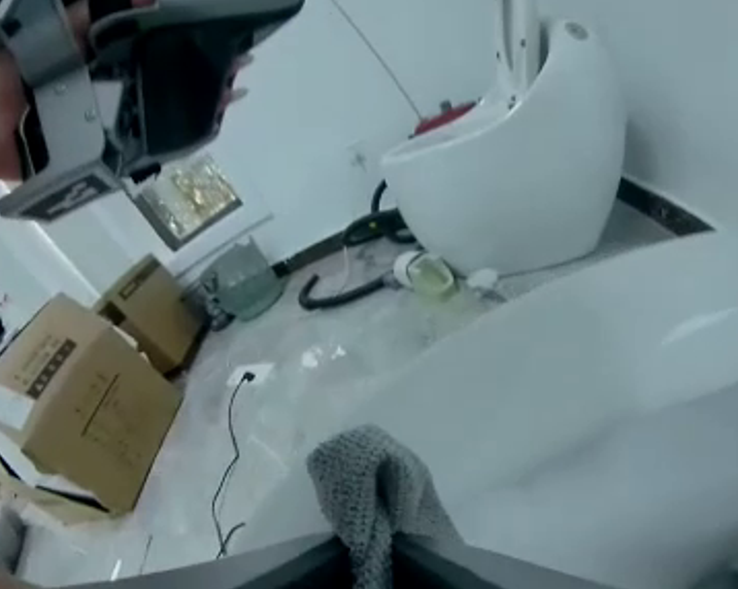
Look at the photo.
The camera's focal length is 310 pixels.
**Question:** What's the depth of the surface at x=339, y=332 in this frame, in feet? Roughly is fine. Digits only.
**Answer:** 4

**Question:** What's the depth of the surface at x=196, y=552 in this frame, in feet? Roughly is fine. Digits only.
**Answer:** 2

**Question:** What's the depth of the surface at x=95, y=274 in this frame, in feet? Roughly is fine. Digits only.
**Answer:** 7

